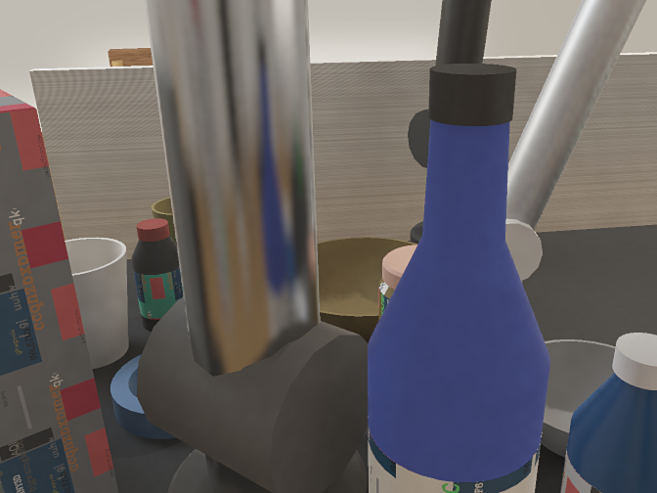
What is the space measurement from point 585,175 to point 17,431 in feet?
2.927

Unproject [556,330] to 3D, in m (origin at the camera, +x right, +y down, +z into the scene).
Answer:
(0.232, 0.085, 0.625)

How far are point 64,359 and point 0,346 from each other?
34 millimetres

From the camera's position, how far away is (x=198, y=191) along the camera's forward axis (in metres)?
0.299

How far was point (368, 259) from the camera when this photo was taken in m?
0.709

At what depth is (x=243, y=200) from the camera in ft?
0.976

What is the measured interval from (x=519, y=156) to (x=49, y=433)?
389mm

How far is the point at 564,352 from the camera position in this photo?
1.703 ft

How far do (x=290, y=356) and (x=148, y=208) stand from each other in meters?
0.679

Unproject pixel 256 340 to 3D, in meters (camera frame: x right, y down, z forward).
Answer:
(-0.037, 0.049, 0.327)

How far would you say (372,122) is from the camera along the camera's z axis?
36.58 inches

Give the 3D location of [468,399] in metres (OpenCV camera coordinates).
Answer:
(0.051, 0.056, 0.227)

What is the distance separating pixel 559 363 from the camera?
0.519m

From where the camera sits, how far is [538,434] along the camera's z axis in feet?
0.822

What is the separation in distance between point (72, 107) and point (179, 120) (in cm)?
67.2

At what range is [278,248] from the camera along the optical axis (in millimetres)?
313

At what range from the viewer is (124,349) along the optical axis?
0.616 metres

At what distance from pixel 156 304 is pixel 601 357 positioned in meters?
0.421
